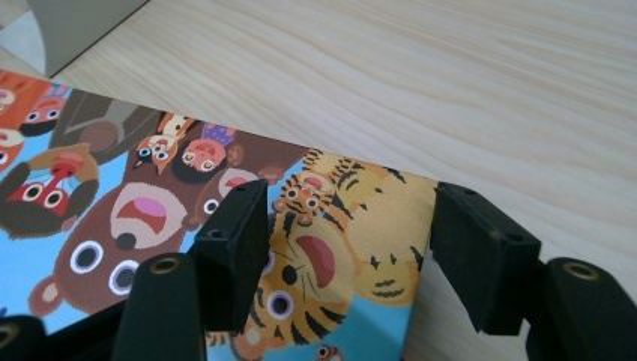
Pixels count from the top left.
Operator: In this picture, how far from the camera is the cover at <353, 248>? I need it in meters.
Robot: roughly 0.092 m
Operator: Which one is more distant from the lens: the spot at <152, 48> or the spot at <332, 346>?
Robot: the spot at <152, 48>
Operator: Less than 0.09 m from the camera: is that where the spot at <359, 140> is? Answer yes or no.
Robot: no
